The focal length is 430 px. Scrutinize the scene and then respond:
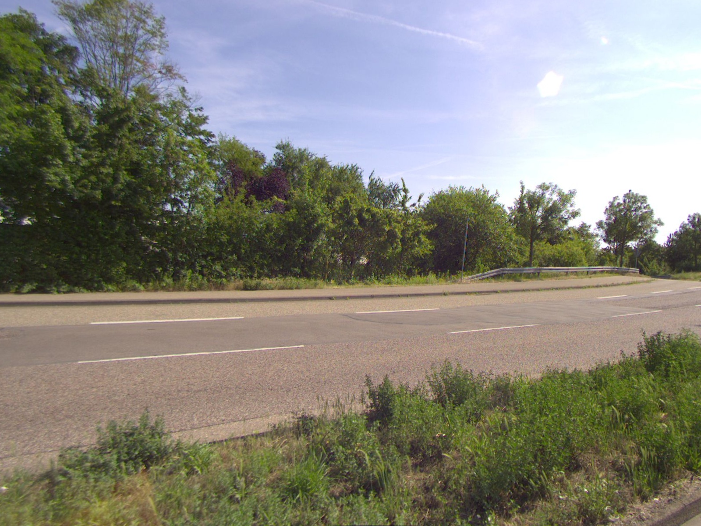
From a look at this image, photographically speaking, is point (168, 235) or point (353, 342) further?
point (168, 235)

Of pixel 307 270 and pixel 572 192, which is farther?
pixel 572 192

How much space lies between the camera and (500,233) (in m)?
30.4

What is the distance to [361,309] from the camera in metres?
11.6

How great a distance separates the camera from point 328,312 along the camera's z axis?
10.9 metres

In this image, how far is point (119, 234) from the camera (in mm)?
15246

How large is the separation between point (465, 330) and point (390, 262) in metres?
17.9

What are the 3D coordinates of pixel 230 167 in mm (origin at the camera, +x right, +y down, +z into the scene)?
(-8519, -6523, 31318)

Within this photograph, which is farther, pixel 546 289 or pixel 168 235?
pixel 546 289

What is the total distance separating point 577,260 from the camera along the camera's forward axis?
109ft

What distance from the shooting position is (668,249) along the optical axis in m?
64.5

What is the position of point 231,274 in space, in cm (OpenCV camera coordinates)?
(-463, 42, 1717)

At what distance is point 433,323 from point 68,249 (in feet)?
39.8

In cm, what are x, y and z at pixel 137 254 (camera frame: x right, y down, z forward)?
(-753, -29, 1580)

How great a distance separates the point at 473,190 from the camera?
32.2 m

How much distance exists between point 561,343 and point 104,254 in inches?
559

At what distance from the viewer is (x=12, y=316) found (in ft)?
29.5

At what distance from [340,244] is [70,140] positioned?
1257 centimetres

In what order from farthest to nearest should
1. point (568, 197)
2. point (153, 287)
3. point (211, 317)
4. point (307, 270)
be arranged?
point (568, 197) → point (307, 270) → point (153, 287) → point (211, 317)

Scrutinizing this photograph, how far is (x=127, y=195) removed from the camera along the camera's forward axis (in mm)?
14830

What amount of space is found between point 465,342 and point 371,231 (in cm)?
1625

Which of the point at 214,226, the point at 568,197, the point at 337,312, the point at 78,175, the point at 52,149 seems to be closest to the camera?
the point at 337,312

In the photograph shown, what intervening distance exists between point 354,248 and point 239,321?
535 inches
